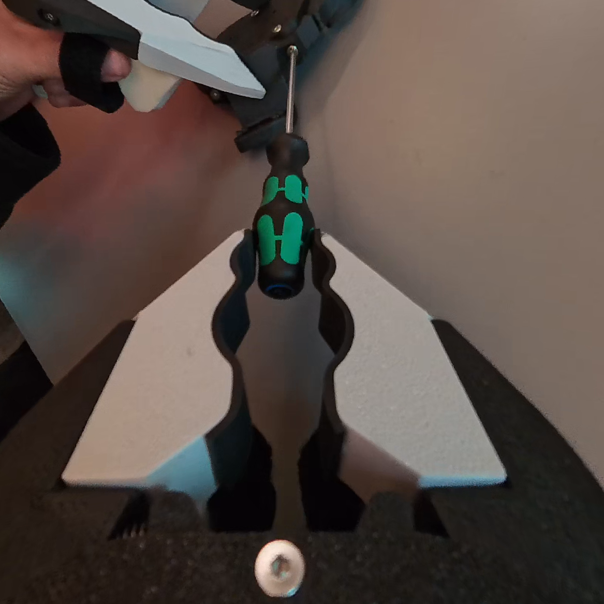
From the camera's point of view, which is nearer: pixel (x=290, y=529) or pixel (x=34, y=330)?
Pixel (x=290, y=529)
From the camera's point of view, which is nearer: pixel (x=550, y=201) or pixel (x=410, y=203)?
Pixel (x=550, y=201)
From the camera's point of view, which is nearer: pixel (x=408, y=92) or pixel (x=134, y=291)?
Pixel (x=408, y=92)
What is the depth value of pixel (x=163, y=306)?
9.8 centimeters
Could you tell me how far apart pixel (x=34, y=330) and pixel (x=163, y=306) really are?
25.8 centimeters
